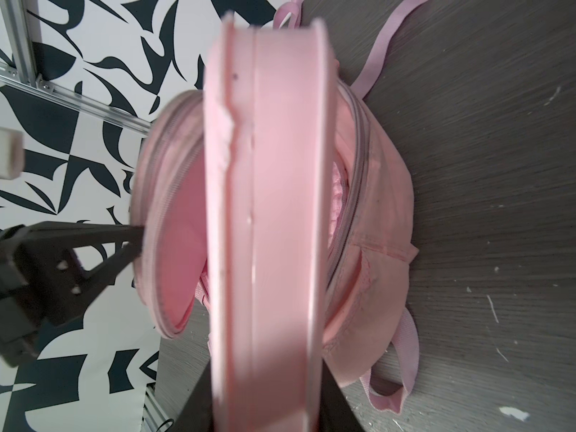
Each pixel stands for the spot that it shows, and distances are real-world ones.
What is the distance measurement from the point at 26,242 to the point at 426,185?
298 millimetres

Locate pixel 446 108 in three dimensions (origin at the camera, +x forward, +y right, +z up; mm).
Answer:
(218, 133, 85)

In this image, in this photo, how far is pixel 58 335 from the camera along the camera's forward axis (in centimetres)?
54.7

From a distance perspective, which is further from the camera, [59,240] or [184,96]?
[184,96]

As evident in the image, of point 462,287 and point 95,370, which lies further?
point 95,370

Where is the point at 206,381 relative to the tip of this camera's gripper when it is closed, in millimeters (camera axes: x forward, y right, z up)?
(-23, -16, 4)

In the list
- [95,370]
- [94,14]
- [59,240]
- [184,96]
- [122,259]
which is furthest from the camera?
[95,370]

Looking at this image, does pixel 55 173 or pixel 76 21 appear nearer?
pixel 76 21

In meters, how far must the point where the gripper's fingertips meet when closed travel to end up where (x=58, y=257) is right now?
0.16

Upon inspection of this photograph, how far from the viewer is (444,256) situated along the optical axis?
20.0 centimetres

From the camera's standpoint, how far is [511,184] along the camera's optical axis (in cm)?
18.0

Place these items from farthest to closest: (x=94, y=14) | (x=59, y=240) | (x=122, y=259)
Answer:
1. (x=94, y=14)
2. (x=122, y=259)
3. (x=59, y=240)

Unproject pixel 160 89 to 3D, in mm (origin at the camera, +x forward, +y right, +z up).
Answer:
(626, -344, 319)

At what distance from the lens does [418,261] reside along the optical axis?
21.3cm

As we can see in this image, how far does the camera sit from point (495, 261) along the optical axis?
0.585 ft

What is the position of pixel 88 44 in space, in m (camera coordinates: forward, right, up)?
(0.501, -0.441, 0.356)

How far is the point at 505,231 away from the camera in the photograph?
0.18 metres

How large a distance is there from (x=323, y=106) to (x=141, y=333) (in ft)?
2.74

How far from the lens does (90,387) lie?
57.8cm

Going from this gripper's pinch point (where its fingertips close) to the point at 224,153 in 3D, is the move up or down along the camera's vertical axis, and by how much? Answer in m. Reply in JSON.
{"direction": "up", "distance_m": 0.063}

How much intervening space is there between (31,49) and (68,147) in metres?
0.22

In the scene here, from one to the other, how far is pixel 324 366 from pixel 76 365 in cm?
79.5

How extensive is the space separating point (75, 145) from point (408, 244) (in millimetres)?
839

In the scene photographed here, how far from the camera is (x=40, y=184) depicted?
1.873 ft

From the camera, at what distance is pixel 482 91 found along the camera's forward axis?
0.659 ft

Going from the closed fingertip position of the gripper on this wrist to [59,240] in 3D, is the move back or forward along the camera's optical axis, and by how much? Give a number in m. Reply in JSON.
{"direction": "forward", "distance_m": 0.059}

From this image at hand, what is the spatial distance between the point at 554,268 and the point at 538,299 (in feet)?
0.06
